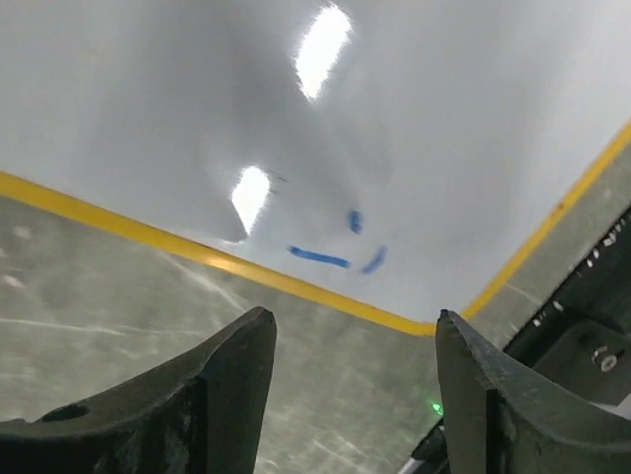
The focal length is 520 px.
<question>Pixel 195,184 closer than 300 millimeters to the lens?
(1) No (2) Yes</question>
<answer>(2) Yes</answer>
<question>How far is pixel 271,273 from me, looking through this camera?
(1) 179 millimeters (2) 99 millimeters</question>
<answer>(1) 179 millimeters</answer>
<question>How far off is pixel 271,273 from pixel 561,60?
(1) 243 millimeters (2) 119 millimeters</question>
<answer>(2) 119 millimeters</answer>
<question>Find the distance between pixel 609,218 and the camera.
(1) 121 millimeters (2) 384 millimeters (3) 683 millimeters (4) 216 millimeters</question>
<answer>(4) 216 millimeters</answer>
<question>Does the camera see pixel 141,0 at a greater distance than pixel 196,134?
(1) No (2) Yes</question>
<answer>(1) No</answer>
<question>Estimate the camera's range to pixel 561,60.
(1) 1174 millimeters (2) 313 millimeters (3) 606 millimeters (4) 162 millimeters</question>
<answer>(4) 162 millimeters</answer>
